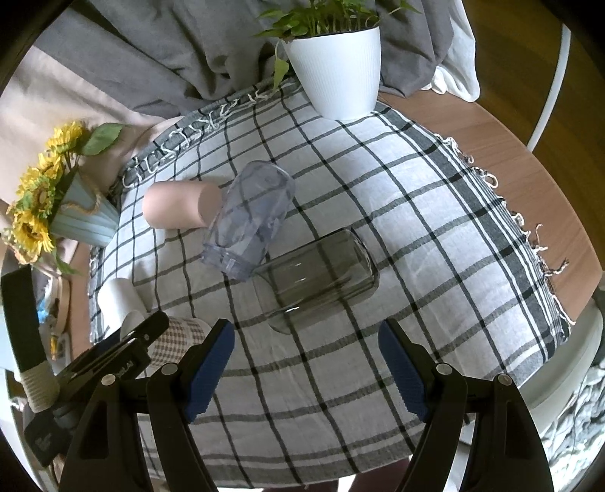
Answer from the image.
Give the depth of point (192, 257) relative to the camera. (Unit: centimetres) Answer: Around 28.6 centimetres.
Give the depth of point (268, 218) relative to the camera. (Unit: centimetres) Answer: Around 22.5 centimetres.
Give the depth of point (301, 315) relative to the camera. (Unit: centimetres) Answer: Around 22.5 centimetres.
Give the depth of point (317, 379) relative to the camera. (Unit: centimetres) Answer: Around 19.8 centimetres.
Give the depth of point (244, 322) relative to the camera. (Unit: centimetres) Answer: Around 23.7 centimetres.
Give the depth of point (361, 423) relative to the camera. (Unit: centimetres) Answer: Around 17.2 centimetres.
